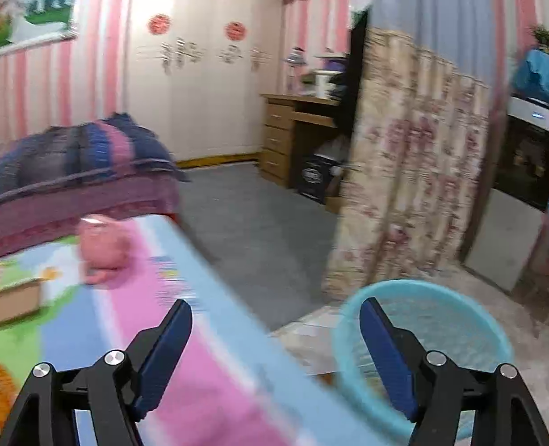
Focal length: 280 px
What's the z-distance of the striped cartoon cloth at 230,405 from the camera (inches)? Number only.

8.3

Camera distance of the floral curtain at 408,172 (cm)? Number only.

81.4

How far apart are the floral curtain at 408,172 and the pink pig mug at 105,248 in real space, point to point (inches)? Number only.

33.5

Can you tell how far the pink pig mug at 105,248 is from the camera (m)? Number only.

0.337

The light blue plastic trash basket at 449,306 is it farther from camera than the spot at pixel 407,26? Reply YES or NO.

NO

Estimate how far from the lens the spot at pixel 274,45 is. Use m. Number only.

2.513

